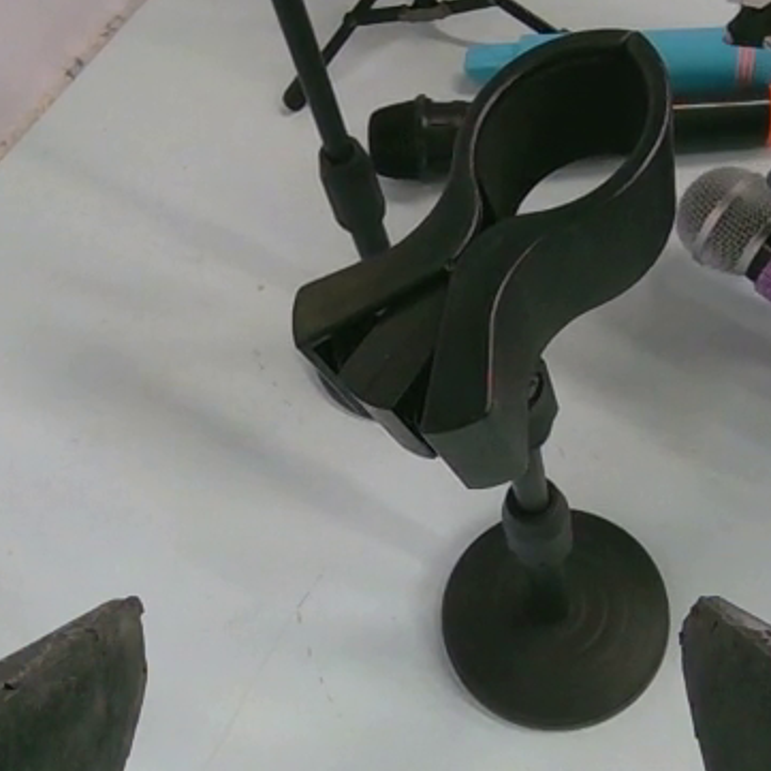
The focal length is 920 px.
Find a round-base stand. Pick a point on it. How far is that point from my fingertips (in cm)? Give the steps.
Where the fingertips would meet: at (411, 625), depth ~ 14.9 cm
Round-base stand: at (556, 665), depth ~ 43.3 cm
Ahead = object depth - fingertip depth = 43.3 - 14.9 = 28.4 cm
Right of the fingertips ~ 6.5 cm
Down from the fingertips ~ 5.5 cm
Straight-line distance = sqrt(ahead**2 + right**2 + down**2) = sqrt(28.4**2 + 6.5**2 + 5.5**2) = 29.6 cm
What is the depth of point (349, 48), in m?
0.633
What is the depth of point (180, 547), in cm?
50.7
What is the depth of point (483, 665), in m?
0.441
